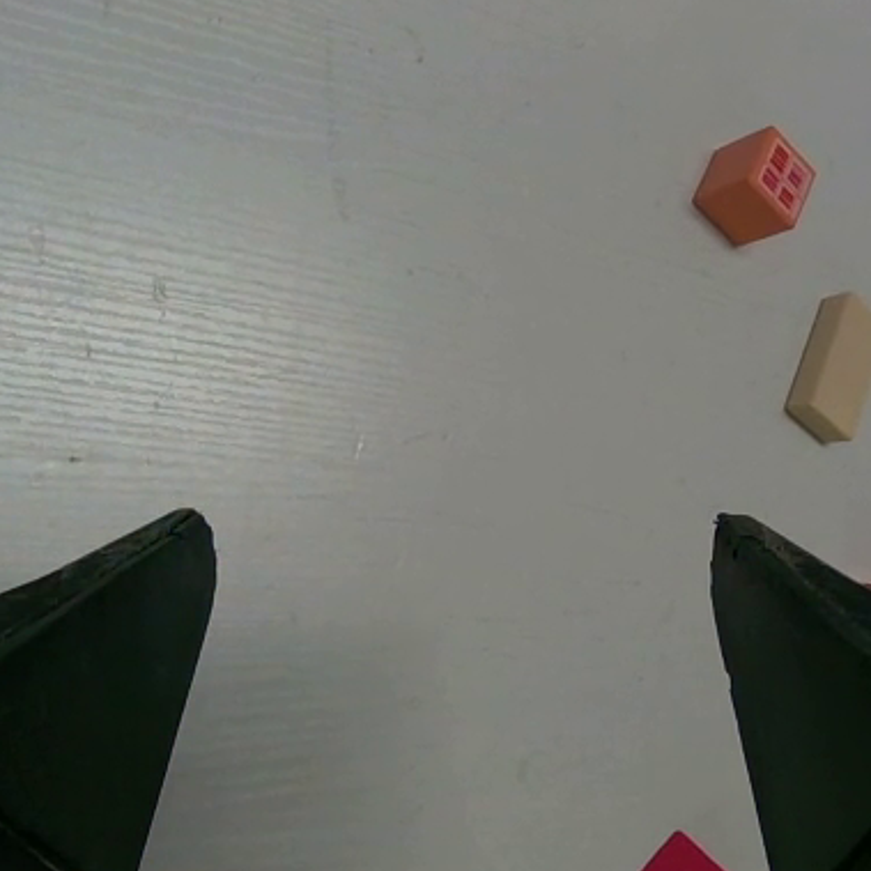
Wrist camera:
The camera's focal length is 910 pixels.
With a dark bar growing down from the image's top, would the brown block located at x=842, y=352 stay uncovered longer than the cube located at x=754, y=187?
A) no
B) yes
B) yes
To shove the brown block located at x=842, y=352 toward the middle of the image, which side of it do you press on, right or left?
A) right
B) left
A) right
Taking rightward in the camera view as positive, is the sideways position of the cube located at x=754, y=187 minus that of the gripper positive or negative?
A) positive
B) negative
A) positive
